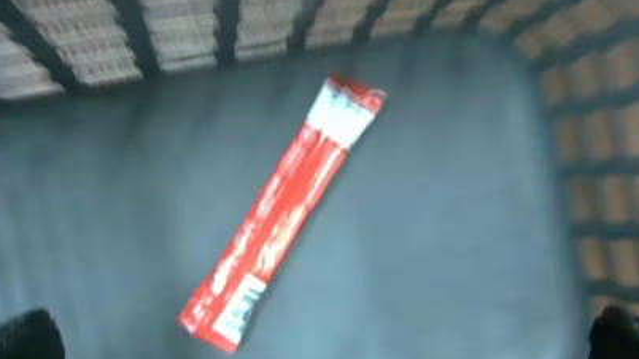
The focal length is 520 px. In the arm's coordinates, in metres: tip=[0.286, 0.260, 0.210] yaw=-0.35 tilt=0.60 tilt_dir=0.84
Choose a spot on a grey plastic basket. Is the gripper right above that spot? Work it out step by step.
Grey plastic basket: at (590, 169)
Going straight down, the gripper lands at: (238, 246)
Gap right in the image ≈ 0.196 m
Gap up in the image ≈ 0.045 m
Image right, in the arm's axes = (cos(yaw), sin(yaw)) = (cos(-0.35), sin(-0.35)) = (0.939, -0.343)
Image up, in the arm's axes = (-sin(yaw), cos(yaw)) = (0.343, 0.939)
Move = gap right × image right + gap up × image up = 0.196 × (0.939, -0.343) + 0.045 × (0.343, 0.939) = (0.199, -0.025) m
New position = tip + move = (0.286, 0.260) + (0.199, -0.025) = (0.485, 0.235) m
Length of the move = √(0.199² + (-0.025)²) = 0.201 m
Lined up (within 0.02 m)? 0.201 ≥ 0.02, so no
